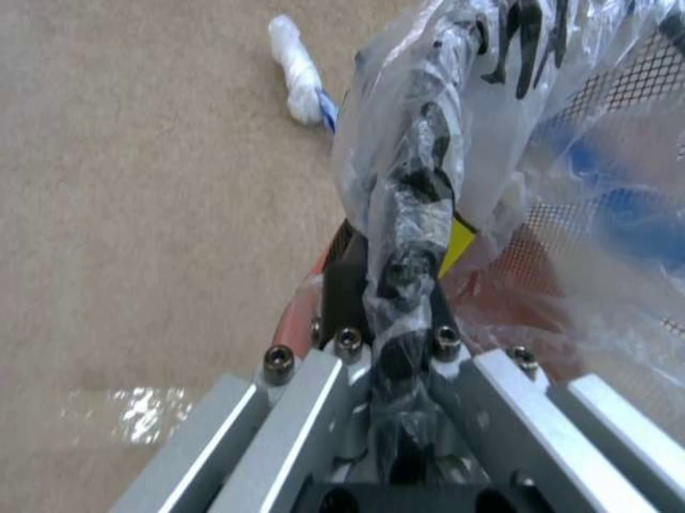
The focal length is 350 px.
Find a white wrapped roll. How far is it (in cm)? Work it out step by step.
Location: (300, 71)
Endpoints: (283, 74), (314, 64)
Size in pixels = √((314 − 283)² + (74 − 64)²) = 33 px
Actual size ≈ 4.8 cm
Depth = focal length × actual size / size in pixels = 350 × 4.8 / 33 = 50.9 cm
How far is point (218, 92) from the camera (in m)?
0.52
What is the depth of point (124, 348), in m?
0.40
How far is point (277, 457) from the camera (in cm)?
6.5
